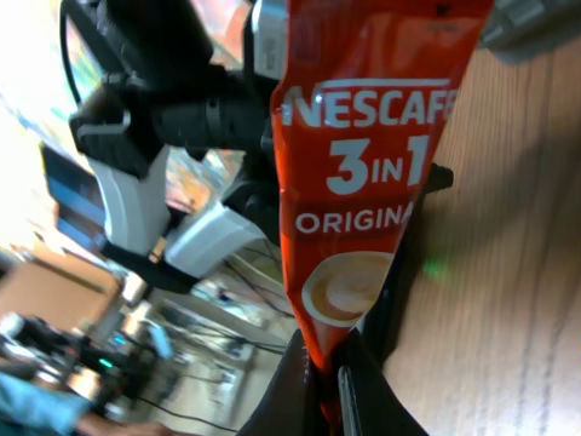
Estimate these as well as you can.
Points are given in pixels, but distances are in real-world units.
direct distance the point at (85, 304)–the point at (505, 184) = 377.2cm
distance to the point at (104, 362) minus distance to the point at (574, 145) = 95.7cm
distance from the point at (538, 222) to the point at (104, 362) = 127.8cm
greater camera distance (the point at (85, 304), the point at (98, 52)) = The point at (85, 304)
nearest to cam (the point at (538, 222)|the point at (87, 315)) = The point at (538, 222)
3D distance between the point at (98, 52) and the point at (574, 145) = 32.6cm
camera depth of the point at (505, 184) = 29.7cm
